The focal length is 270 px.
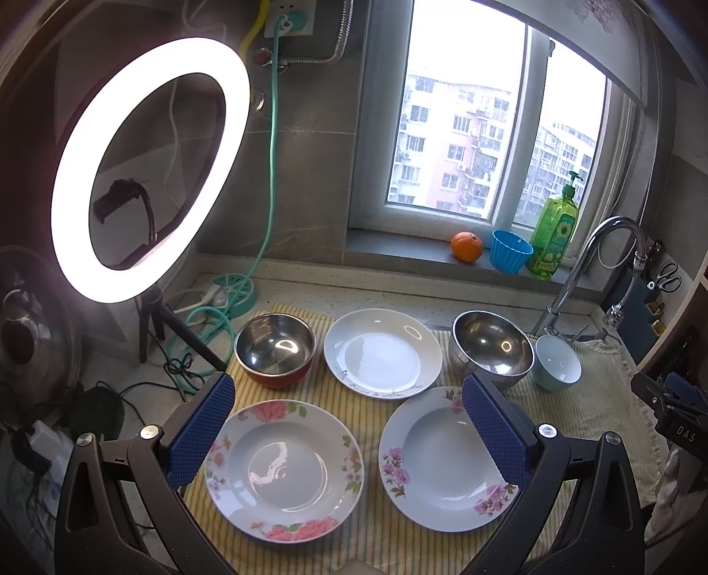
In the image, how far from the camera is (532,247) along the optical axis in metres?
0.576

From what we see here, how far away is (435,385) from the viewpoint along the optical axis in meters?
0.380

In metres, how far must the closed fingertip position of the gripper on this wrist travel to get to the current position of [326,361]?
0.283

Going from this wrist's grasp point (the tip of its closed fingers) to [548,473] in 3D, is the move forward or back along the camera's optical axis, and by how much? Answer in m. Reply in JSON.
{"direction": "back", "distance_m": 0.086}

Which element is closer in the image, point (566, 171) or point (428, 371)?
point (428, 371)

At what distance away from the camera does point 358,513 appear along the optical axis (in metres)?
0.233

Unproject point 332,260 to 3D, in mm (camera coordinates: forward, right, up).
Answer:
(580, -34, 72)

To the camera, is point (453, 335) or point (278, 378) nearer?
point (278, 378)

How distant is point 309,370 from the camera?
386 millimetres

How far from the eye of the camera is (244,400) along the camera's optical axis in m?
0.332

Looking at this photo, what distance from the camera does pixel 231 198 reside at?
50.0 centimetres

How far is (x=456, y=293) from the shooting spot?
23.45 inches

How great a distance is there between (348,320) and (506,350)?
0.271 meters

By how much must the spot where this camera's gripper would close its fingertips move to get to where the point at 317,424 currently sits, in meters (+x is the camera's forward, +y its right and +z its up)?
(0.171, -0.038, -0.123)

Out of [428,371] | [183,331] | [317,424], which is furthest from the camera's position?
[428,371]

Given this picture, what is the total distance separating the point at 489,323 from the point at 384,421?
24.2 cm

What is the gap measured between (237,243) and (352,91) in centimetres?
39.6

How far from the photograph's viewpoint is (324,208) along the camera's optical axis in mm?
509

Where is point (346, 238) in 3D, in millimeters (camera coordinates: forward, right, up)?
(597, -6, 123)

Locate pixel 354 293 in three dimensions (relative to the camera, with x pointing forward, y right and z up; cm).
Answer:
(59.2, 1.2, 0.2)

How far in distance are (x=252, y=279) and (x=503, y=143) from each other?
27.26 inches

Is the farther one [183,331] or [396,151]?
[396,151]

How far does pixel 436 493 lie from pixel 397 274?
43.8 centimetres

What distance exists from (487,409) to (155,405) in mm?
450

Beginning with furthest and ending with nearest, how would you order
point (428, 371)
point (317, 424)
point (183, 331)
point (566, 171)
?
point (566, 171) > point (428, 371) > point (183, 331) > point (317, 424)

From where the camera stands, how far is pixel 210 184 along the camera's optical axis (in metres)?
0.289

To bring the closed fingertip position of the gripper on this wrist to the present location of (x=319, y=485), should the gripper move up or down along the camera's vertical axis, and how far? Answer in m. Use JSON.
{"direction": "down", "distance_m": 0.188}
